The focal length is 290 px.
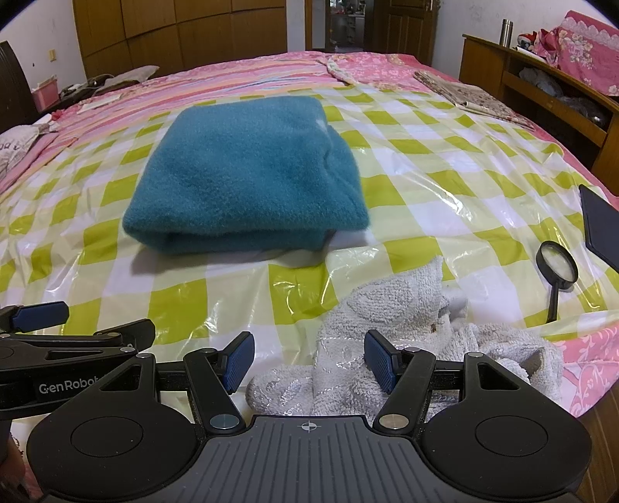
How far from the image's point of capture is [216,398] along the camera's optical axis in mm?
63

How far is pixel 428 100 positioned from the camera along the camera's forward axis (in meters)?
0.590

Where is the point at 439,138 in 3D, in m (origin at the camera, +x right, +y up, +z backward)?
(0.222, 0.219, -0.427)

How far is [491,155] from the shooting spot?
399 millimetres

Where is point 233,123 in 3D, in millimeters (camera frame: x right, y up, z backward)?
(-84, 155, -279)

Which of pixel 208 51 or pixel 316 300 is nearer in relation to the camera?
pixel 316 300

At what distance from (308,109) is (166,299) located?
0.265 meters

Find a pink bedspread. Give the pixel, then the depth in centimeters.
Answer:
[240, 73], 78.4 centimeters

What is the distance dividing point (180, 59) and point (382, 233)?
7.605 feet

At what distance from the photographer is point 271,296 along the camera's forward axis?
8.95 inches

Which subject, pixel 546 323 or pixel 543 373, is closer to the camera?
pixel 543 373

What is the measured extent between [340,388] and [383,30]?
135.81 inches

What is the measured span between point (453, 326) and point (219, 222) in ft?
0.657

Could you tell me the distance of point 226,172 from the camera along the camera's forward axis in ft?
0.779

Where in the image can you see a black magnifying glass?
(557,271)

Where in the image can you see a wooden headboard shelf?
[542,89]

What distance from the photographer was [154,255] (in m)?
0.258

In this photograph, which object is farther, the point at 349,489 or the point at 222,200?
the point at 222,200

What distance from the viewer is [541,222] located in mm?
292

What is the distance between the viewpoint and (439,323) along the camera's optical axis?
0.178 metres

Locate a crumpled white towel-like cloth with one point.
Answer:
(391, 332)
